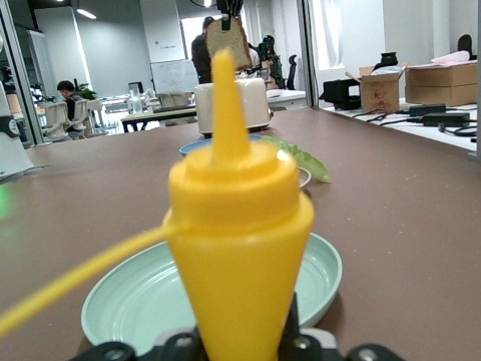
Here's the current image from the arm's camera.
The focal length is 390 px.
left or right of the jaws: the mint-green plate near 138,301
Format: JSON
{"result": "left"}
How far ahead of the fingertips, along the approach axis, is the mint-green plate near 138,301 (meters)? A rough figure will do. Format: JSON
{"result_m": 0.14}
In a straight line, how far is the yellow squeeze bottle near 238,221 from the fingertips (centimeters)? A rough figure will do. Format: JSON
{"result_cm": 9}
